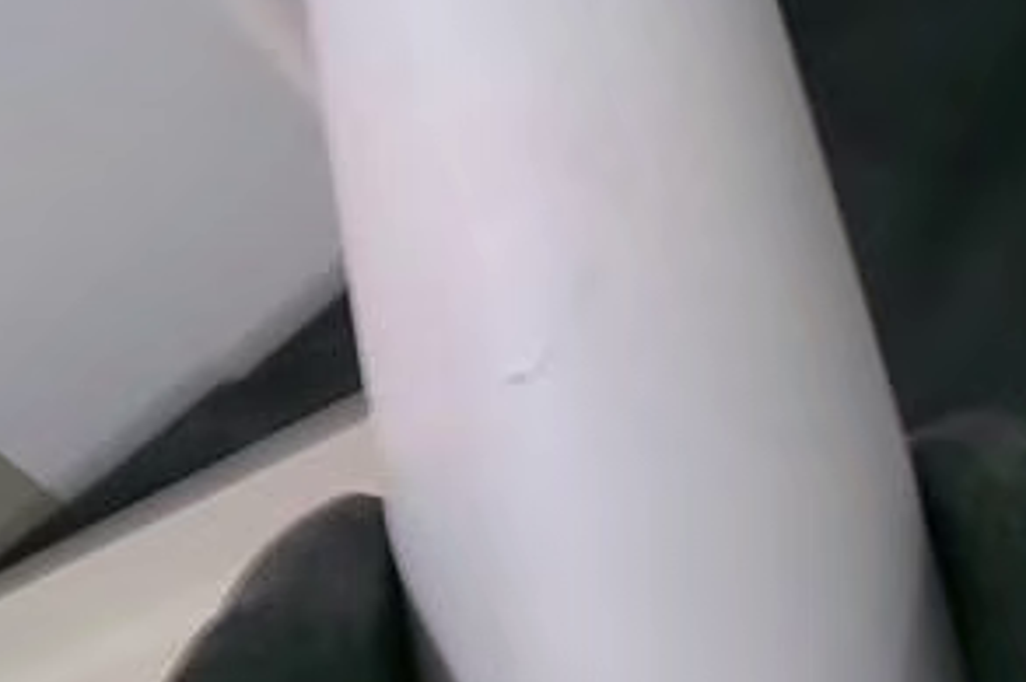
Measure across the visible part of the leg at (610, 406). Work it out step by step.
True size ≈ 3.0 cm
Edge pixels: (378, 440), (880, 368)
Apparent size = sqrt((880 - 378)^2 + (440 - 368)^2) = 507 px
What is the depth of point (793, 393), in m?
0.079
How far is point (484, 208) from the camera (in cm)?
7.9
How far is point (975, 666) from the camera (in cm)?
7.4
